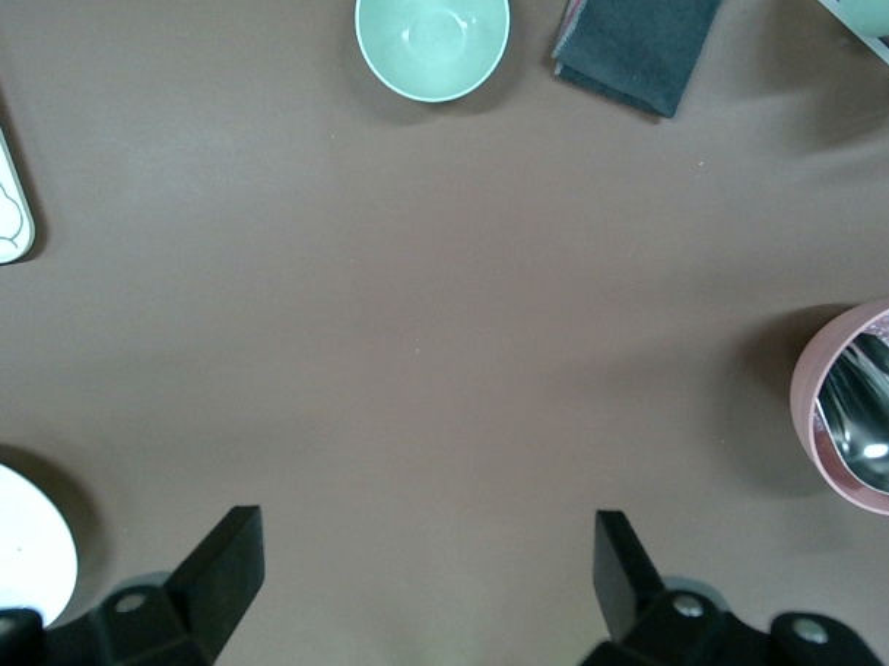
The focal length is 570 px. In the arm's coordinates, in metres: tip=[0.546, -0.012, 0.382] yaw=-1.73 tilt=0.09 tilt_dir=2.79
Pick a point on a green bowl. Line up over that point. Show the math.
Green bowl: at (432, 22)
Spot straight below the gripper: (461, 300)
Error right in the image: about -0.022 m
Error up in the image: about 0.243 m
Image right, in the arm's axes = (cos(yaw), sin(yaw)) = (cos(-1.73), sin(-1.73)) = (-0.159, -0.987)
Image up, in the arm's axes = (-sin(yaw), cos(yaw)) = (0.987, -0.159)
Move = error right * image right + error up * image up = -0.022 * (-0.159, -0.987) + 0.243 * (0.987, -0.159) = (0.243, -0.017) m
Goal = tip + move = (0.546, -0.012) + (0.243, -0.017) = (0.789, -0.029) m
Distance to move = sqrt(0.243^2 + (-0.017)^2) = 0.244 m
Lined up already (within 0.02 m)? 0.244 >= 0.02, so no
